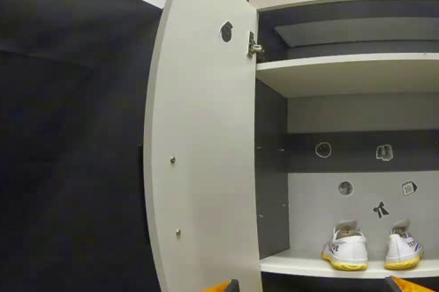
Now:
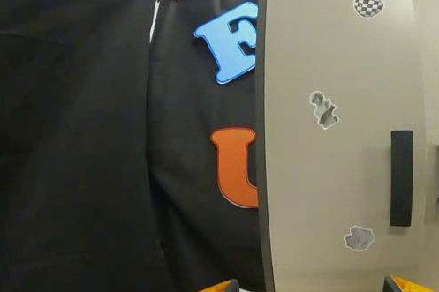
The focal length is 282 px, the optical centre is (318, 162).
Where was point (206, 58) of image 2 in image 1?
hidden
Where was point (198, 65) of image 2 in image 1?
hidden
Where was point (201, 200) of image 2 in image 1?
hidden
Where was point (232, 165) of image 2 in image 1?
hidden
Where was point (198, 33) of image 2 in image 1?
hidden
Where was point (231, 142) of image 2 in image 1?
hidden
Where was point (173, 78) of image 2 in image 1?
hidden
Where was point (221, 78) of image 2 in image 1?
hidden
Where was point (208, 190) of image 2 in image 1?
hidden
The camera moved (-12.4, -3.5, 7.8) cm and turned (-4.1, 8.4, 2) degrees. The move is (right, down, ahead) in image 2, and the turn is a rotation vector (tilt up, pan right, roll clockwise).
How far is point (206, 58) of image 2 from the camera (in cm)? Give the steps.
Same point in image 1: hidden, so can't triangulate
Estimated depth ~ 83.6 cm
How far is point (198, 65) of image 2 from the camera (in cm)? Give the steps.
Same point in image 1: hidden, so can't triangulate
Estimated depth ~ 83.7 cm
